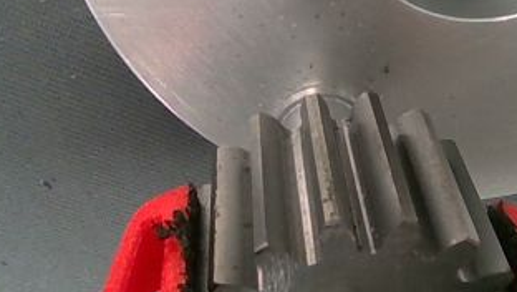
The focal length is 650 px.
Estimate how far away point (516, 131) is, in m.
0.118
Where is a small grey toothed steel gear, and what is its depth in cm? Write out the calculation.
Location: (357, 269)
Opposite edges: (202, 254), (502, 254)
Span in the image = 502 - 202 = 300 px
Real span ~ 3.6 cm
Distance from the camera = focal length * real span / span in the image = 650 * 3.6 / 300 = 7.8 cm
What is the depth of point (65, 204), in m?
0.135
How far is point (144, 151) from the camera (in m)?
0.128
